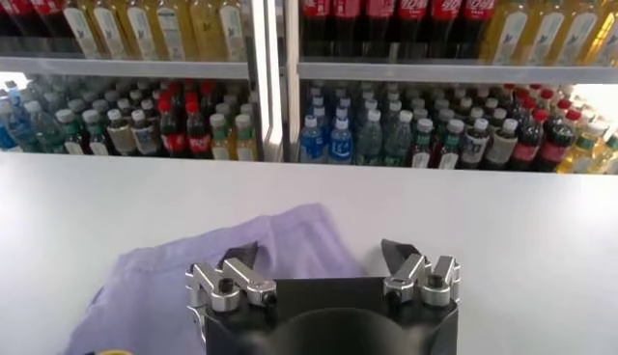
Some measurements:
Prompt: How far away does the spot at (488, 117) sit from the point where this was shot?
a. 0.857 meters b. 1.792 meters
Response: a. 0.857 meters

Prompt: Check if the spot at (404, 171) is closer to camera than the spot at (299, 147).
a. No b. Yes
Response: b. Yes

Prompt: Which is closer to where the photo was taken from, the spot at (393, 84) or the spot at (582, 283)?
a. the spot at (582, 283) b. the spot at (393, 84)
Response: a. the spot at (582, 283)

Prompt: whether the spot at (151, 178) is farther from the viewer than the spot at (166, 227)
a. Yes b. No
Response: a. Yes

